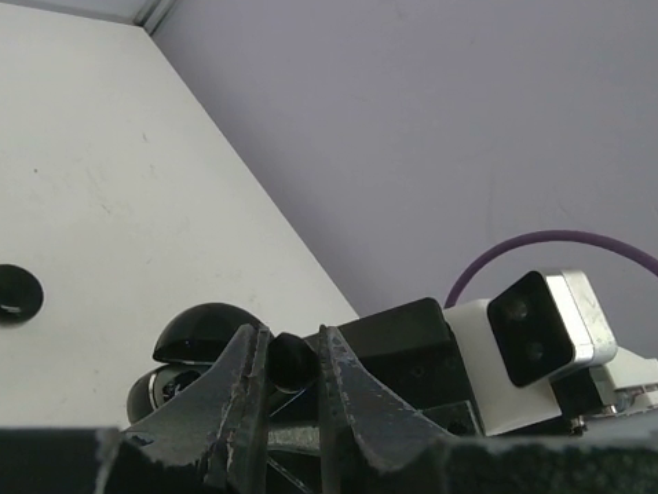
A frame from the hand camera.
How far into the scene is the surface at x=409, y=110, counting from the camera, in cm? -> About 73.6 cm.
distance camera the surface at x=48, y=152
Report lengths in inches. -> Its depth is about 20.5 in.
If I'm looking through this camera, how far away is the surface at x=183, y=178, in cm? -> It's 66.3 cm away.
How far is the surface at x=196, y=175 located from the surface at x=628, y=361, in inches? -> Roughly 22.1 in.
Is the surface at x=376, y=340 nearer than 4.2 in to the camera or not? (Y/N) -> N
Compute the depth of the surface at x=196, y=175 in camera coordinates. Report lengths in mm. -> Maybe 685 mm.
